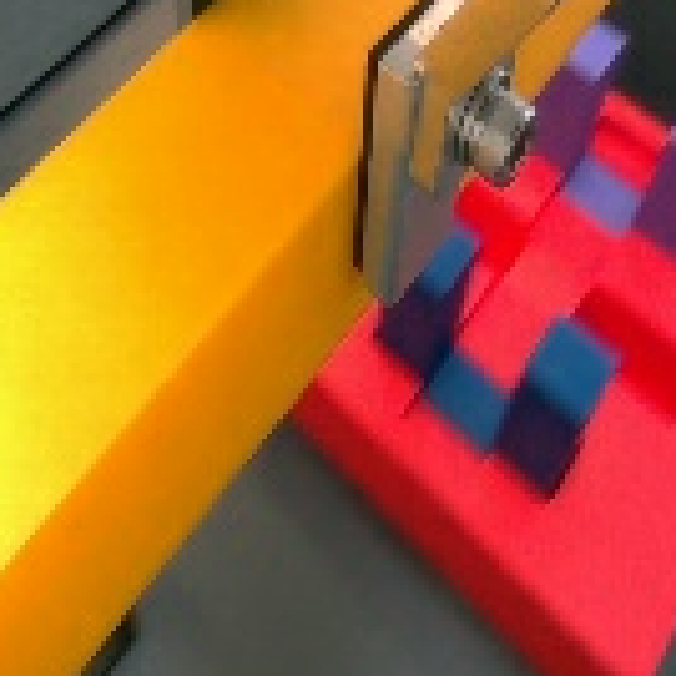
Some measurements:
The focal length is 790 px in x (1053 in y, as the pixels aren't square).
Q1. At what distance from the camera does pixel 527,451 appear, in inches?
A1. 14.2

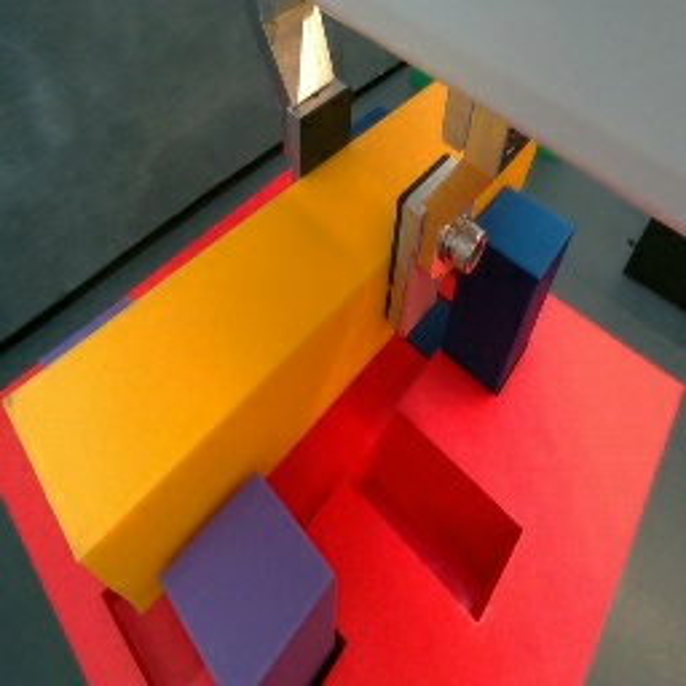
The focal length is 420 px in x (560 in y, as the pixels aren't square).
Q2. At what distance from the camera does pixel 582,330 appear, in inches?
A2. 8.2

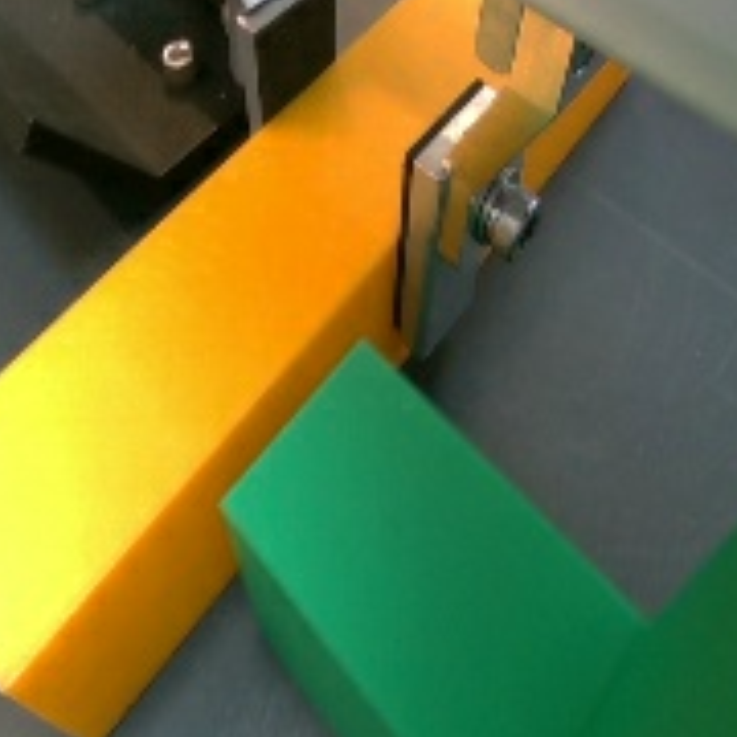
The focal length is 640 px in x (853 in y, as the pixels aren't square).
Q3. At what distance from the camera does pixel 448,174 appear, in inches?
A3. 4.2

